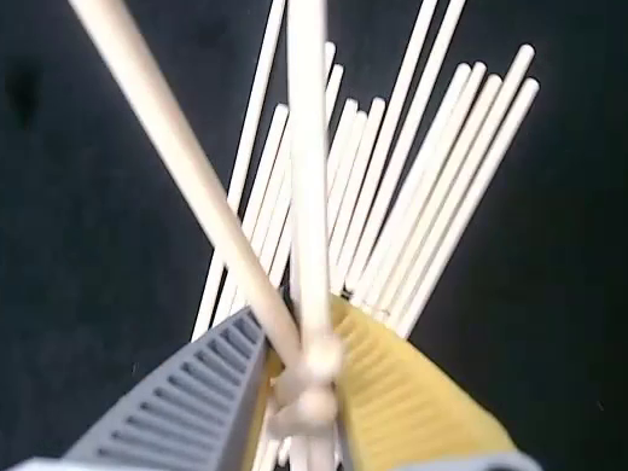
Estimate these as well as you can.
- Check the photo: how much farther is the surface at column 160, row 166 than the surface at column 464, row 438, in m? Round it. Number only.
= 0.15
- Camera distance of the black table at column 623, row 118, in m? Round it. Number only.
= 0.23
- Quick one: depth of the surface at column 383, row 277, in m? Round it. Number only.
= 0.23
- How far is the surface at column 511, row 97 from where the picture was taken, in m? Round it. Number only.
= 0.23
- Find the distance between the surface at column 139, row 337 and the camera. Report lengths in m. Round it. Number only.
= 0.24
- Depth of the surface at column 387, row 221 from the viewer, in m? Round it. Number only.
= 0.23
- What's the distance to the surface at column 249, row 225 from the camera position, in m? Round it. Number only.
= 0.24
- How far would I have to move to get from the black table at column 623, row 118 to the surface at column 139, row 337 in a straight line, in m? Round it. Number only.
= 0.22
